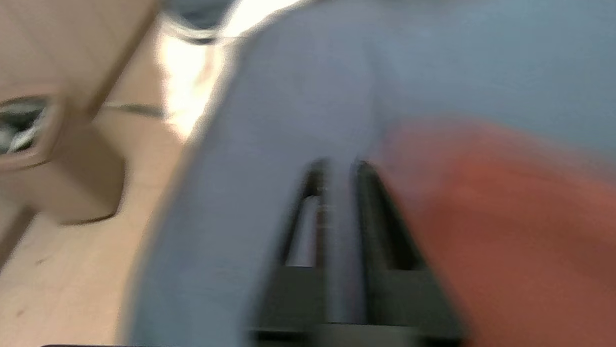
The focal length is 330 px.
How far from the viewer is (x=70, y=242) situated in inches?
36.79

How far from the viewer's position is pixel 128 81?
4.261ft

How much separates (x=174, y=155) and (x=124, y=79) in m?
0.470

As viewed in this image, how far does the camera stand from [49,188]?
0.825 meters

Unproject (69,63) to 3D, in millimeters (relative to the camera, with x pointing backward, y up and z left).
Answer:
(-1026, 346, 749)

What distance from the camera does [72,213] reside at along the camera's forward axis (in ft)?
3.066

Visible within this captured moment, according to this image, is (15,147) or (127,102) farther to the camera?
(127,102)

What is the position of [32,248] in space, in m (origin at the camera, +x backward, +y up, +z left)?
(-0.925, -0.214, 0.788)

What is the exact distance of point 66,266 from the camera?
896 mm

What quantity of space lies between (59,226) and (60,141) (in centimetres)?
35.5

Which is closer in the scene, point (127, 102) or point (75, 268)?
point (75, 268)

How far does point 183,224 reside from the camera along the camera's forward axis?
0.675ft

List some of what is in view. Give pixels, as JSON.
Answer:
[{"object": "garment", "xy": [516, 235]}]

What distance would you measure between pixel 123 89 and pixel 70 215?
0.561 metres

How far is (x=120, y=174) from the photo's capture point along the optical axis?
1.000 m

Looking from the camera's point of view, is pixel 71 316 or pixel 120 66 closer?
pixel 71 316

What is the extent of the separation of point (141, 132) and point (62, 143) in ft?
1.338

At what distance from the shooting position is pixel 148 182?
1042 mm
